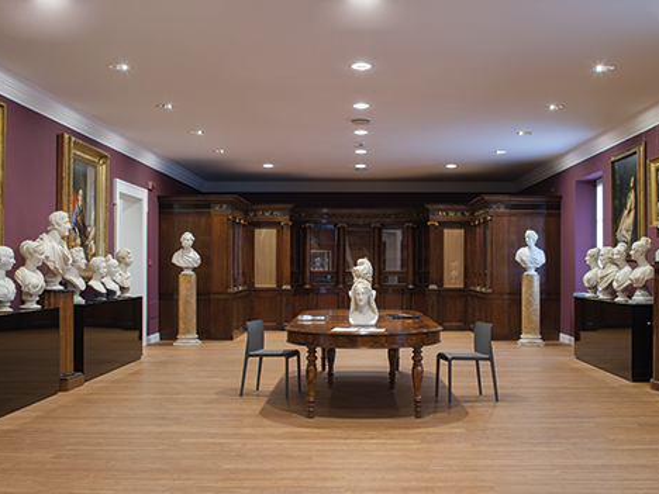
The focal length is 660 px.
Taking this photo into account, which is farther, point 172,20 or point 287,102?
point 287,102

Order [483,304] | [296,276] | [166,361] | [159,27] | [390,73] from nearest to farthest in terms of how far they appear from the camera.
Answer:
[159,27] < [390,73] < [166,361] < [483,304] < [296,276]

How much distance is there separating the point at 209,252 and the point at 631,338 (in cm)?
706

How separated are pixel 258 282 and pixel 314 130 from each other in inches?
198

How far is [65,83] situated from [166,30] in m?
2.12

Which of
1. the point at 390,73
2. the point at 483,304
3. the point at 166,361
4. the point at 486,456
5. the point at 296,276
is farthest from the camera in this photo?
the point at 296,276

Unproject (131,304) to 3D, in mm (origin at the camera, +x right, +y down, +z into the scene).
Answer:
(-2504, 734, 8517)

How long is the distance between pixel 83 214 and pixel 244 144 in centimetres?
265

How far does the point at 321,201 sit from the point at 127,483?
10965 mm

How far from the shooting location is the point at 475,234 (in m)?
12.2

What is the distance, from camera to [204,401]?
610 centimetres

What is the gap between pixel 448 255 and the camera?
12726 millimetres

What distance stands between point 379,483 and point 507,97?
4626mm

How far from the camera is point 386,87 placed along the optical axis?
21.6 ft

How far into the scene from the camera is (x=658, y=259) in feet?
20.9

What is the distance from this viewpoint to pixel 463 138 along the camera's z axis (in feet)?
30.1

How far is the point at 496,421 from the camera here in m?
5.16

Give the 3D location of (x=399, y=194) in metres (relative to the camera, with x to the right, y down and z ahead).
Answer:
(1.55, -1.16, 14.47)

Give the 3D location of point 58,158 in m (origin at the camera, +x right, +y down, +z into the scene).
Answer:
(-3.03, -0.99, 7.56)

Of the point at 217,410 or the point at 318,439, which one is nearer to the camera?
the point at 318,439

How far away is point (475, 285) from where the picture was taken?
12067 mm

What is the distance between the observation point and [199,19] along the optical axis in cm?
480

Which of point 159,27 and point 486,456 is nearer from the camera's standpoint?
point 486,456
